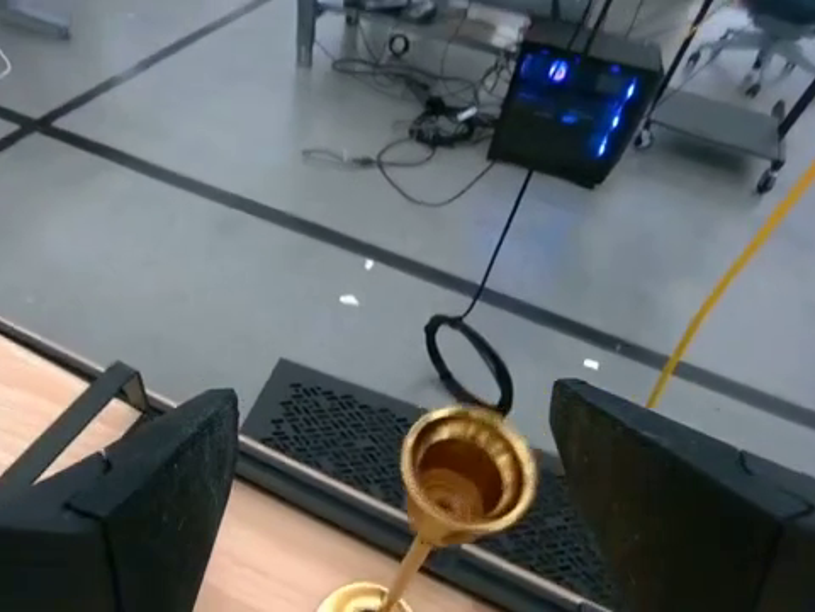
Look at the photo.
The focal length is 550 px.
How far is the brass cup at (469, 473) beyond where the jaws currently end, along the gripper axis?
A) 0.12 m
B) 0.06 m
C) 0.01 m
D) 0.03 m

D)

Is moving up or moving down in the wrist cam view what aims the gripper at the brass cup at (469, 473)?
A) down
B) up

A)

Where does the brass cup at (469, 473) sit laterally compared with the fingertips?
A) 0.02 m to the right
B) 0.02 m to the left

A)

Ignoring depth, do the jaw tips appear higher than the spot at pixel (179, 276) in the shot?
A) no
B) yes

A)

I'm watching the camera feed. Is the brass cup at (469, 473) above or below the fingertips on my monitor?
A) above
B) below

B)

